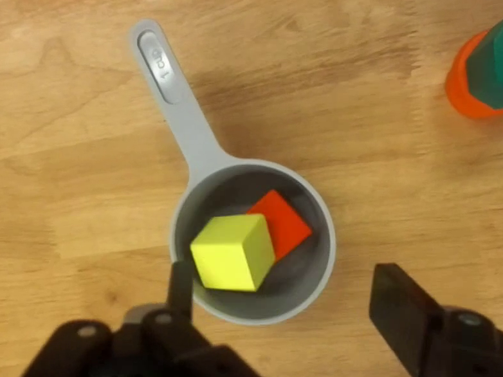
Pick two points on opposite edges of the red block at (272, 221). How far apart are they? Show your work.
Real size ≈ 3.3 cm
Edges: (257, 202), (295, 248)
Size in the image = √((295 − 257)² + (248 − 202)²) = 60 px
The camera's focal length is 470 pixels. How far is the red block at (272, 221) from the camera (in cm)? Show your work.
Distance from the camera = focal length × real size ÷ size in the image = 470 × 3.3 ÷ 60 = 25.9 cm
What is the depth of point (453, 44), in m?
0.26
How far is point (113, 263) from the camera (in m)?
0.33
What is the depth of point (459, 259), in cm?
27.5
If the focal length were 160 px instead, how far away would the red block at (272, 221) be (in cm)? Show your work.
Distance from the camera = focal length × real size ÷ size in the image = 160 × 3.3 ÷ 60 = 8.8 cm
